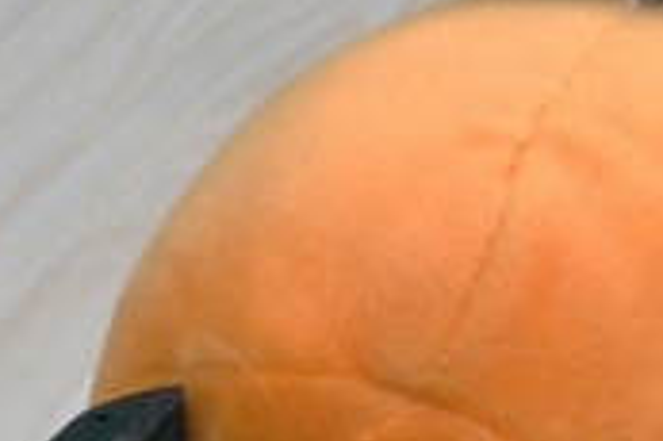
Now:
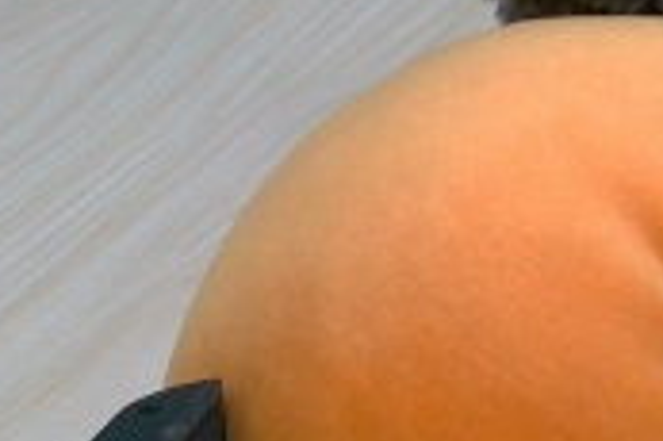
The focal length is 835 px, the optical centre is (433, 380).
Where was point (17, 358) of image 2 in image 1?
out of view
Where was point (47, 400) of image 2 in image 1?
out of view
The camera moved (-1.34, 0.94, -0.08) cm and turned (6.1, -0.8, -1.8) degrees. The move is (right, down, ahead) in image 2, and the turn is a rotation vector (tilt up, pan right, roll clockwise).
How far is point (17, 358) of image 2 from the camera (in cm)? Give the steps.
Same point in image 1: out of view, so can't triangulate
Estimated depth ≈ 20.7 cm
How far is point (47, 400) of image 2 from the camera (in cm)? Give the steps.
Same point in image 1: out of view, so can't triangulate
Estimated depth ≈ 19.8 cm
